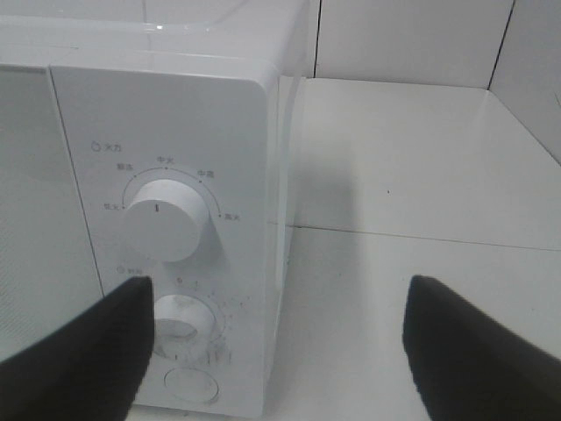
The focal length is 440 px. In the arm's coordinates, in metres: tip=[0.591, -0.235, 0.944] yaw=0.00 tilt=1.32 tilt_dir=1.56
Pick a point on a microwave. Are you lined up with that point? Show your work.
Microwave: at (151, 113)
Spot straight below the gripper: below the image
Error right in the image ≈ -0.057 m
Error up in the image ≈ 0.098 m
Image right, in the arm's axes = (cos(yaw), sin(yaw)) = (cos(0.00), sin(0.00)) = (1.000, 0.000)
Image up, in the arm's axes = (-sin(yaw), cos(yaw)) = (0.000, 1.000)
Move = error right × image right + error up × image up = -0.057 × (1.000, 0.000) + 0.098 × (0.000, 1.000) = (-0.057, 0.098) m
New position = tip + move = (0.591, -0.235) + (-0.057, 0.098) = (0.534, -0.137) m
Distance to move = √((-0.057)² + 0.098²) = 0.113 m
Lined up (within 0.02 m)? 0.113 ≥ 0.02, so no
